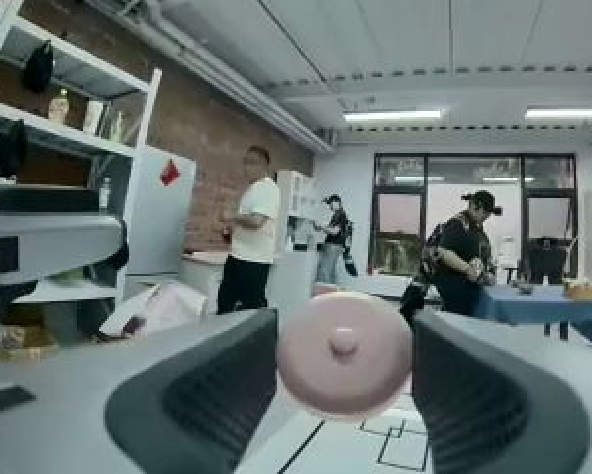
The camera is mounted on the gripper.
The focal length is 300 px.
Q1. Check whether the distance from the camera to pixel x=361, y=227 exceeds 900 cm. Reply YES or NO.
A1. NO

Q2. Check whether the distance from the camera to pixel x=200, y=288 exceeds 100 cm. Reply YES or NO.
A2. YES

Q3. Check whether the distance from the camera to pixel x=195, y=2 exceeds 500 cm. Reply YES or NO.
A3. NO

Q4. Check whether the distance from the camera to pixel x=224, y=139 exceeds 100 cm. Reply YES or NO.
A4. YES

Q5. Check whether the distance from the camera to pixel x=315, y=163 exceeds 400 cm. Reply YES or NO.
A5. YES

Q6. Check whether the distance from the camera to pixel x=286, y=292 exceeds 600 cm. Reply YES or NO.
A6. NO

